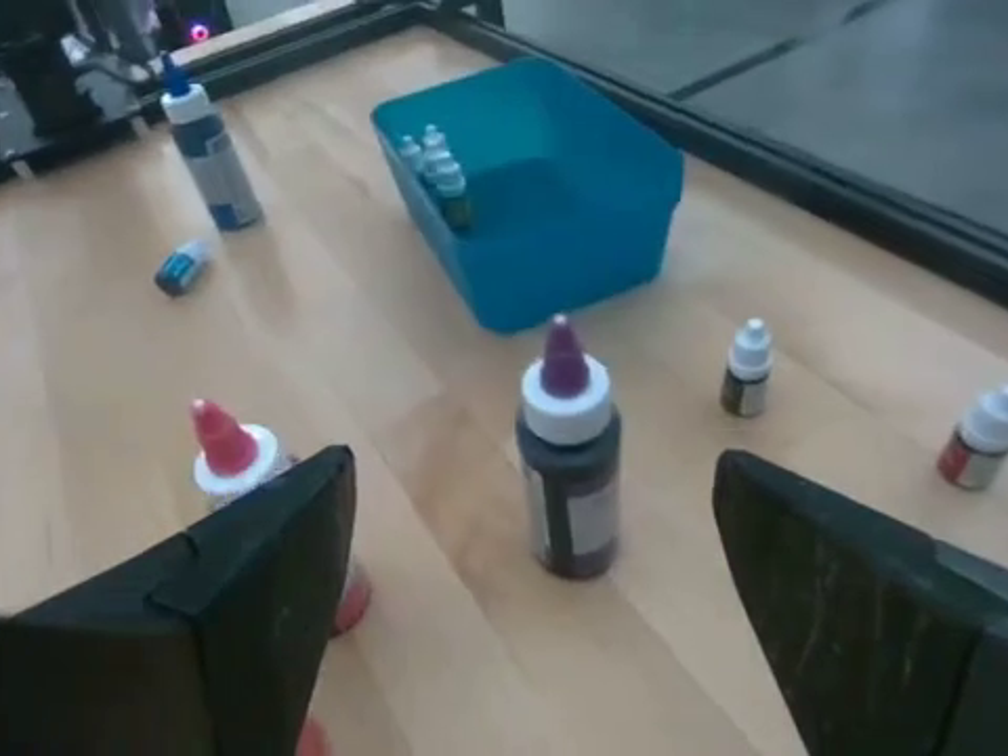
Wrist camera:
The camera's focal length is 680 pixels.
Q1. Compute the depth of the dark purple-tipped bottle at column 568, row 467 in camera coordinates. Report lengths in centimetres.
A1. Close to 21.4 cm.

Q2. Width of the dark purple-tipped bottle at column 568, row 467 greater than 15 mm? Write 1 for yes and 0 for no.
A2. 1

